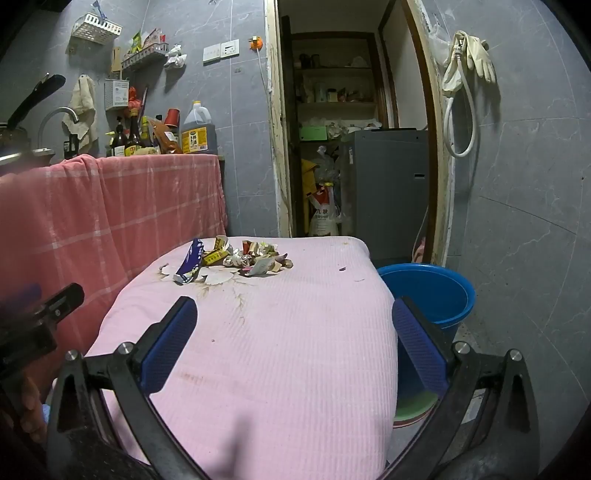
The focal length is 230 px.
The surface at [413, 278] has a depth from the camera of 51.5 cm.
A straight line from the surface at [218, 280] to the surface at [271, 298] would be 10.5 cm long.
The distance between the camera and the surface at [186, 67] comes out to 74.5 cm.
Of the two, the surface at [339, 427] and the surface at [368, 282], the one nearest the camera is the surface at [339, 427].
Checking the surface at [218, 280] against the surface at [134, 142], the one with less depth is the surface at [218, 280].
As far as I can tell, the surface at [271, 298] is 29.0 cm from the camera.
